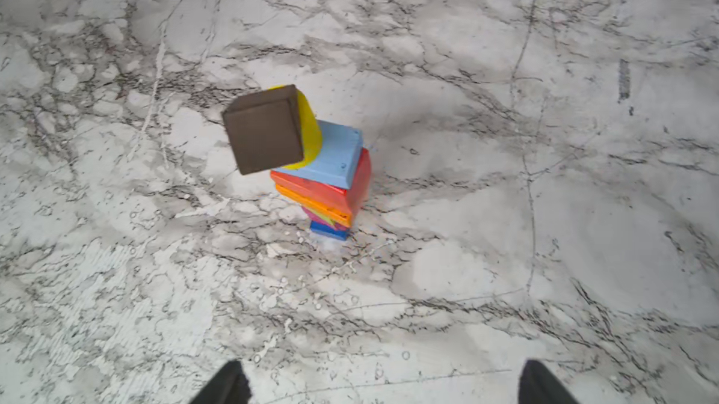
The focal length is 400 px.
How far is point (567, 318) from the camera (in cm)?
29.9
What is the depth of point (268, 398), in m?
0.292
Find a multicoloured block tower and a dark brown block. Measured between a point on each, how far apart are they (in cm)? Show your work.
Multicoloured block tower: pixel (314, 151), depth ≈ 21.1 cm
Dark brown block: pixel (263, 116), depth ≈ 17.2 cm
Offset across the image ≈ 2.0 cm
Depth offset = 21.1 - 17.2 = 3.9 cm
Straight-line distance = √(offset across the image² + depth offset²) = √(2.0² + 3.9²) = 4.4 cm
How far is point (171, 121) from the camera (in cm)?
39.0
